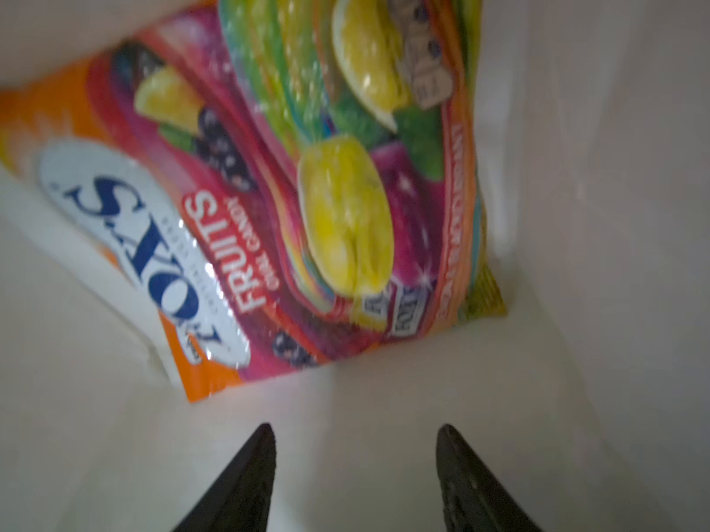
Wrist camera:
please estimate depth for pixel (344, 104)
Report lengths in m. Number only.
0.09
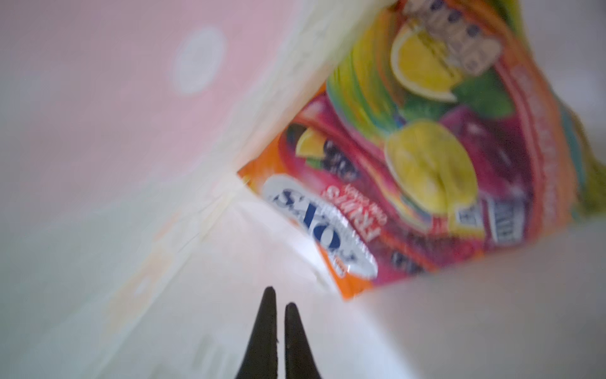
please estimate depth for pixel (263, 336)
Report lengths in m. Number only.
0.06
